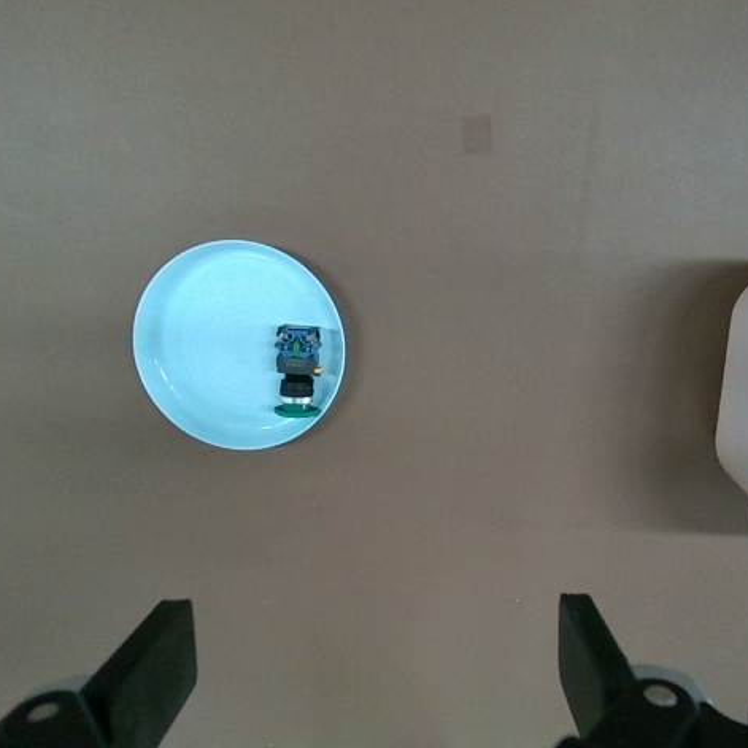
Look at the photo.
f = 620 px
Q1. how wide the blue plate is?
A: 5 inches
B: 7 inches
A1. B: 7 inches

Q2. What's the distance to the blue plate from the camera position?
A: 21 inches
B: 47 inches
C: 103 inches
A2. A: 21 inches

